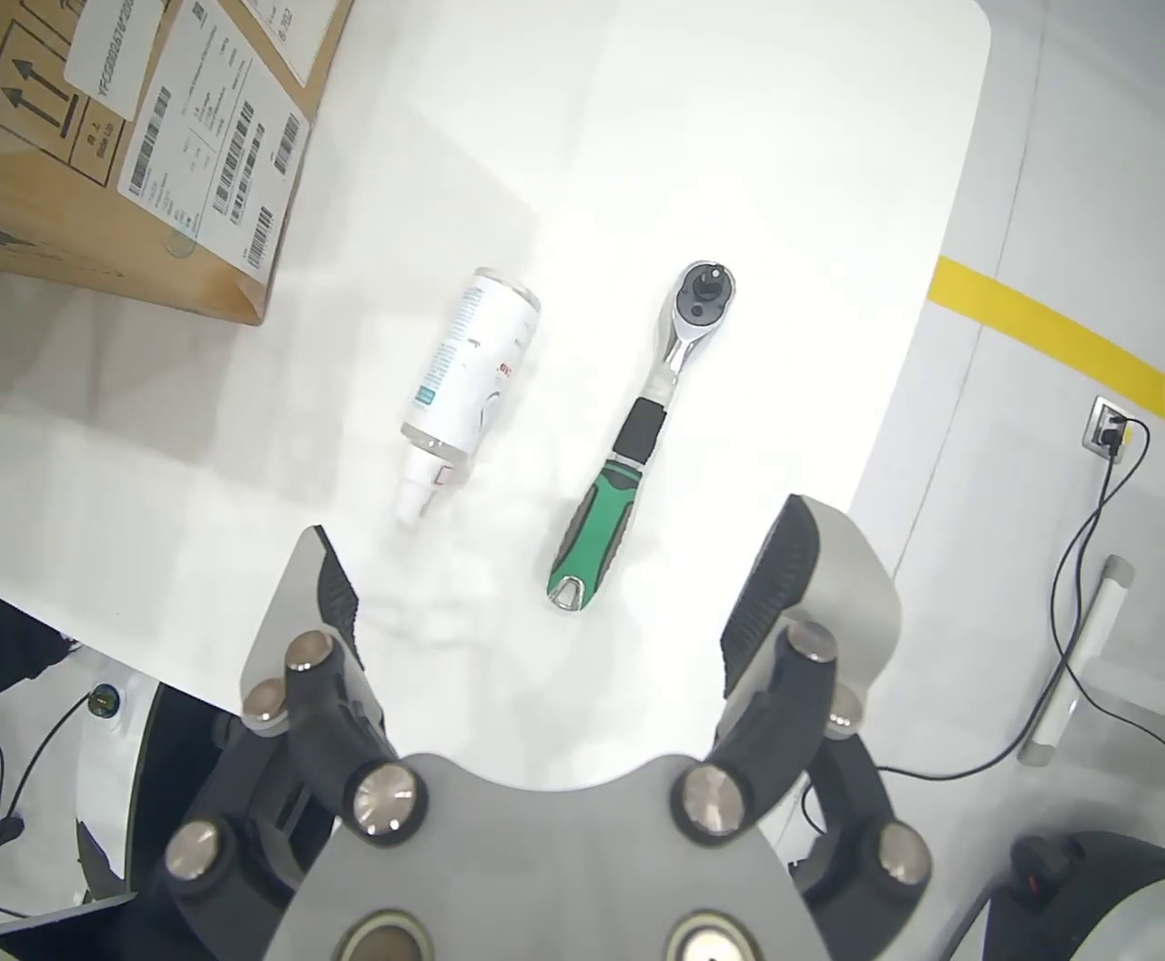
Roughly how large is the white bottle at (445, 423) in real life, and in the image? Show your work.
Real size ≈ 14.6 cm
Edges: (399, 521), (513, 284)
Size in the image = √((513 - 399)² + (521 - 284)²) = 263 px
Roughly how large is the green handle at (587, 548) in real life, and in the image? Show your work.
Real size ≈ 8.3 cm
Edges: (562, 609), (624, 464)
Size in the image = √((624 - 562)² + (609 - 464)²) = 158 px
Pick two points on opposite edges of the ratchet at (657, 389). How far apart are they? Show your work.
Real size ≈ 19.8 cm
Edges: (558, 606), (716, 263)
Size in the image = √((716 - 558)² + (606 - 263)²) = 378 px
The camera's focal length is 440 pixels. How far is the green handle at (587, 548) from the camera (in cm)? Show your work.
Distance from the camera = focal length × real size / size in the image = 440 × 8.3 / 158 = 23.1 cm
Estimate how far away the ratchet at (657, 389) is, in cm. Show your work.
Distance from the camera = focal length × real size / size in the image = 440 × 19.8 / 378 = 23.0 cm
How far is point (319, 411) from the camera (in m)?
0.26
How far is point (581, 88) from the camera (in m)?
0.24
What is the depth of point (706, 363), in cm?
25.0
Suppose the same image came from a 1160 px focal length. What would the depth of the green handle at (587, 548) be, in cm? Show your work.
Distance from the camera = focal length × real size / size in the image = 1160 × 8.3 / 158 = 60.9 cm
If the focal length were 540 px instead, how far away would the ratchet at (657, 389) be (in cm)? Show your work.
Distance from the camera = focal length × real size / size in the image = 540 × 19.8 / 378 = 28.3 cm
